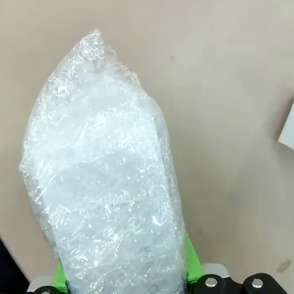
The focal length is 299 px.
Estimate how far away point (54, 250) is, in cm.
11.1
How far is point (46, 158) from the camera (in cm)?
10.1
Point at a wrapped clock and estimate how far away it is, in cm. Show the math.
Position in the image: (110, 212)
Edges: (33, 207), (176, 182)
Size in pixels = sqrt((176 - 33)^2 + (207 - 182)^2) = 145 px
Actual size ≈ 5.3 cm
Depth = focal length * actual size / size in pixels = 299 * 5.3 / 145 = 10.9 cm
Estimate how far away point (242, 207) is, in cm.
23.9
